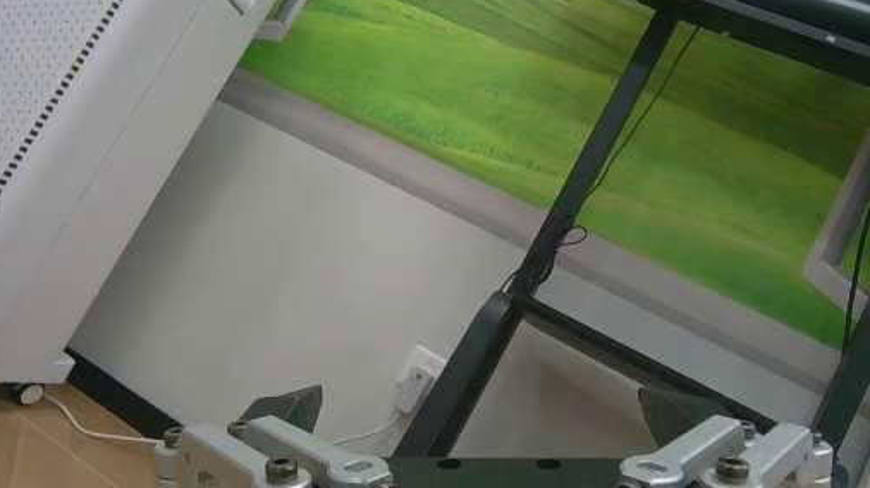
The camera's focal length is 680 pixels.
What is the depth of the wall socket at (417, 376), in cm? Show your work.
Real size ≈ 12.4 cm
Edge pixels: (399, 411), (431, 352)
Size in pixels = √((431 - 399)² + (411 - 352)²) = 67 px
Depth = focal length × real size / size in pixels = 680 × 12.4 / 67 = 125.9 cm
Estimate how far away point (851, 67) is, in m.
1.048
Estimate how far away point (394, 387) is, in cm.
128.8
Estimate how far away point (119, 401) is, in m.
1.377
